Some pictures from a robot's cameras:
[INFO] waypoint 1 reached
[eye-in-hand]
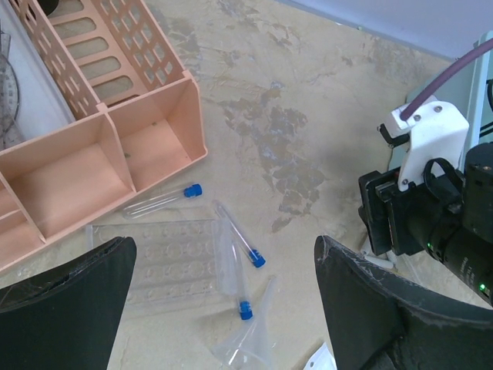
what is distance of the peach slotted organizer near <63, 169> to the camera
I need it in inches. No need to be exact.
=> About 11 inches from the camera.
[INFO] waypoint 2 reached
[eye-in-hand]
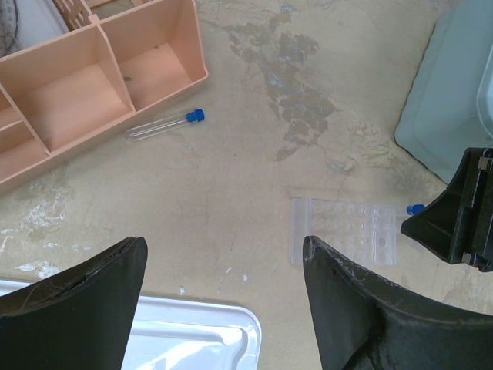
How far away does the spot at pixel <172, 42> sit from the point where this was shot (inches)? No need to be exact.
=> 14 inches.
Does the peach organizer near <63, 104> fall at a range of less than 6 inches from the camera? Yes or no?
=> No
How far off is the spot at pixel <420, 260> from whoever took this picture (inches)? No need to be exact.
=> I'd say 19 inches.
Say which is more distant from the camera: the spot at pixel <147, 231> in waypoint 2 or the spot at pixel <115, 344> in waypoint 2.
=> My answer is the spot at pixel <147, 231> in waypoint 2.
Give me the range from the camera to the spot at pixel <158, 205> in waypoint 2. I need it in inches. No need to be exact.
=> 13 inches, roughly.
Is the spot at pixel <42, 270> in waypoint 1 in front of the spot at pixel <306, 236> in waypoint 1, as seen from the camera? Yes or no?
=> Yes
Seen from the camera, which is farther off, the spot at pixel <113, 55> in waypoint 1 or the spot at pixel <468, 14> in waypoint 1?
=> I'd go with the spot at pixel <468, 14> in waypoint 1.
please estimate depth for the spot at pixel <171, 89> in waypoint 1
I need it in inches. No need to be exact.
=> 11 inches or so.
